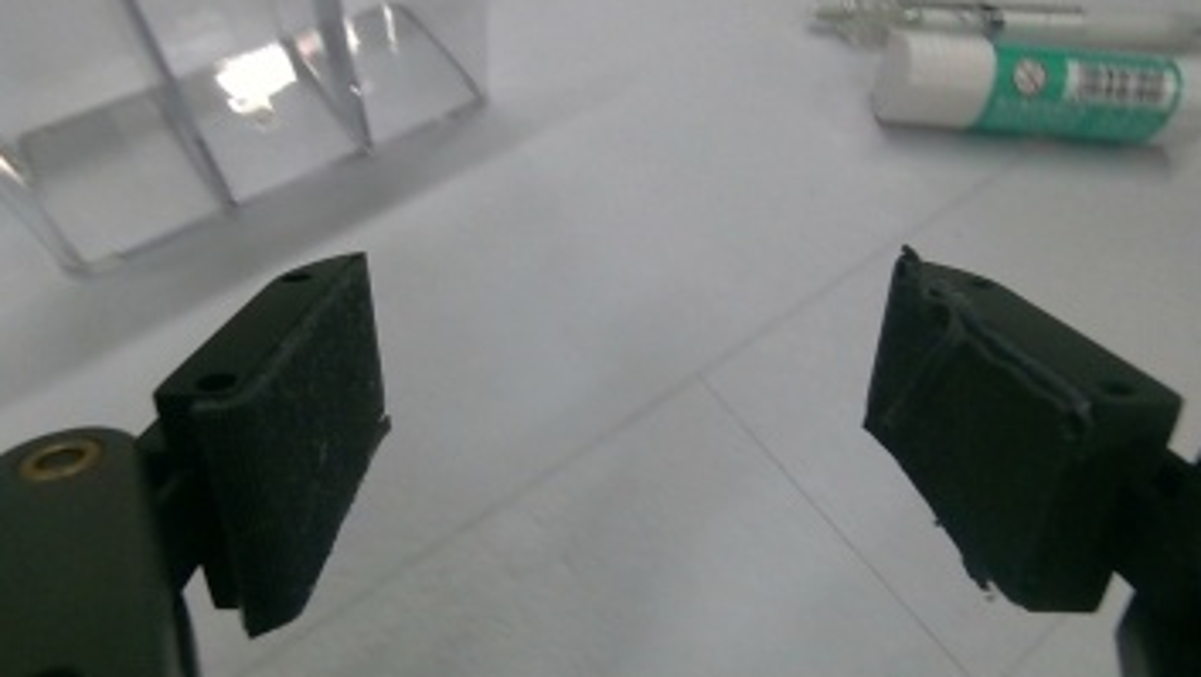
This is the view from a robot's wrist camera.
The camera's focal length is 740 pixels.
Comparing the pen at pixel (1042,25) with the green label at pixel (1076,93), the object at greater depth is the pen.
